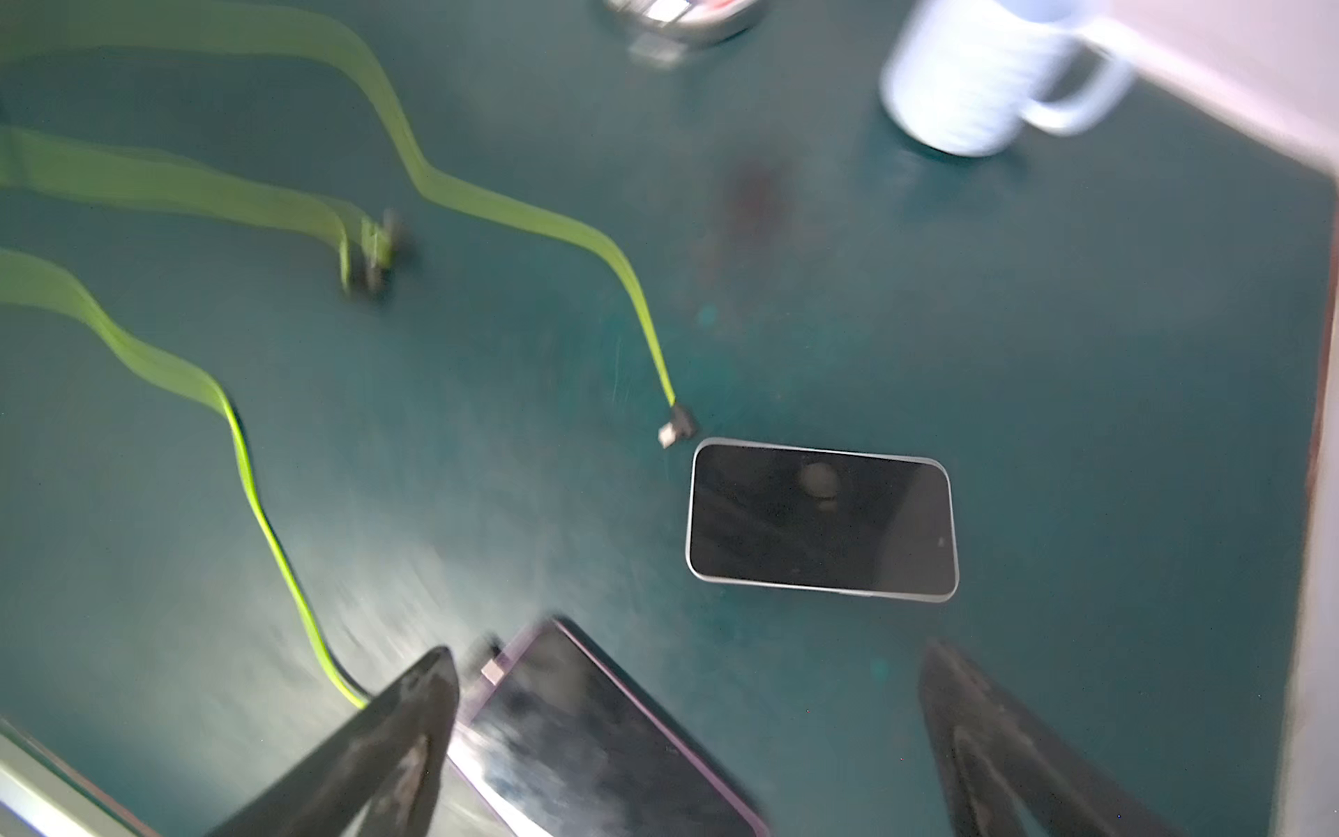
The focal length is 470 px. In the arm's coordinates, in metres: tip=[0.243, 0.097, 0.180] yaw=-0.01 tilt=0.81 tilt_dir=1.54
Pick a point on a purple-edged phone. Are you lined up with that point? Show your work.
Purple-edged phone: at (565, 754)
Spot straight below the gripper: (674, 625)
Error right in the picture ≈ -0.054 m
Error up in the picture ≈ -0.056 m
Picture right, in the arm's axes = (cos(yaw), sin(yaw)) = (cos(-0.01), sin(-0.01)) = (1.000, -0.010)
Picture up, in the arm's axes = (-sin(yaw), cos(yaw)) = (0.010, 1.000)
Move = error right × picture right + error up × picture up = -0.054 × (1.000, -0.010) + (-0.056) × (0.010, 1.000) = (-0.055, -0.055) m
Goal = tip + move = (0.243, 0.097) + (-0.055, -0.055) = (0.188, 0.042) m
Length of the move = √((-0.055)² + (-0.055)²) = 0.078 m
Lined up (within 0.02 m)? 0.078 ≥ 0.02, so no
